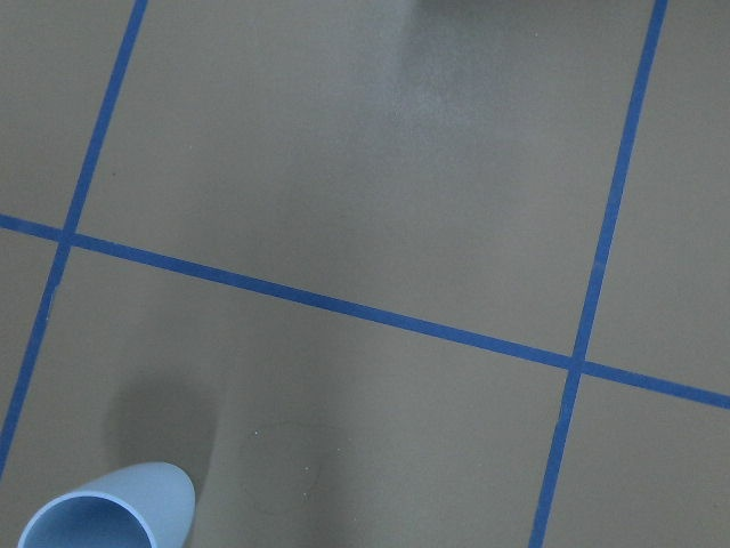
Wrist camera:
> what is distance of the spot at pixel <138, 211> to the camera
Use centimetres.
Approximately 39.9 cm
> what is distance of the spot at pixel <403, 324> to the camera
Use centimetres.
Approximately 39.6 cm
> what is distance of the spot at pixel <201, 509> to the camera
Use centimetres.
Approximately 38.7 cm
